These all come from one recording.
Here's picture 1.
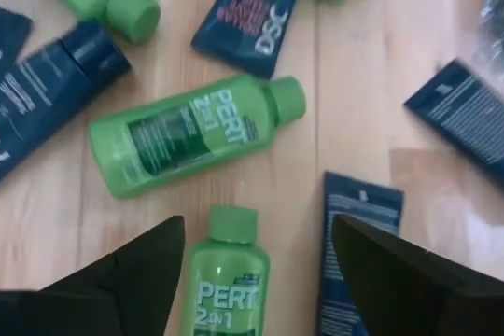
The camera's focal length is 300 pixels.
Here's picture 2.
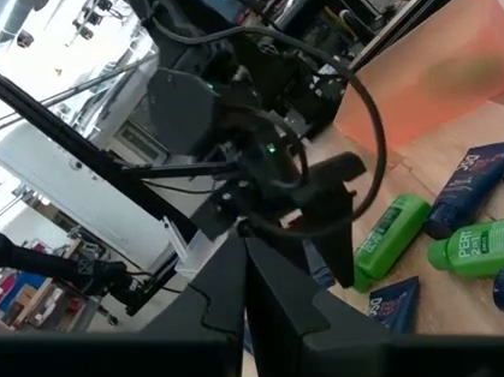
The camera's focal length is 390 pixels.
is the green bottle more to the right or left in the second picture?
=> right
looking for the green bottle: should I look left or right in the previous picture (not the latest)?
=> left
